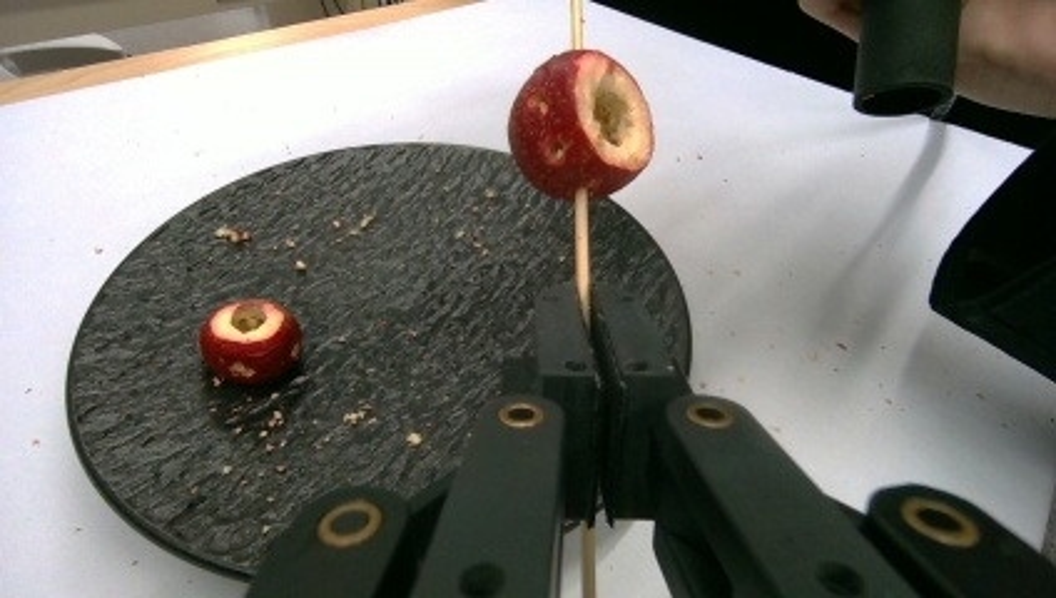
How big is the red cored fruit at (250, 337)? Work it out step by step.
Actual span ~ 2.7 cm
Edge pixels: (250, 300), (250, 382)
Span in pixels = 382 - 300 = 82 px
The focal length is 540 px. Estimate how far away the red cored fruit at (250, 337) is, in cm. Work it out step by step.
Depth = focal length * actual span / span in pixels = 540 * 2.7 / 82 = 17.8 cm
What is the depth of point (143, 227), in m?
0.246
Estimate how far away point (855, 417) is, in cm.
19.8
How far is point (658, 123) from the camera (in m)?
0.360
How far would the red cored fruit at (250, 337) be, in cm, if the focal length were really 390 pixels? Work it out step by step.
Depth = focal length * actual span / span in pixels = 390 * 2.7 / 82 = 12.8 cm
